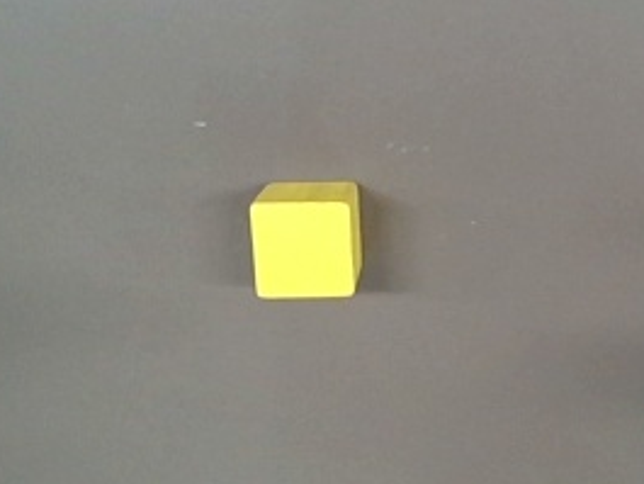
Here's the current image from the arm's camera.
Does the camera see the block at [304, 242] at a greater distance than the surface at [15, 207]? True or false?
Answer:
false
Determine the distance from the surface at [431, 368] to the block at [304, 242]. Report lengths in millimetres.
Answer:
Best guess: 120 millimetres.
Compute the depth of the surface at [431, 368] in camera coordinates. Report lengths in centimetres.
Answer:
It's 53.0 centimetres away.
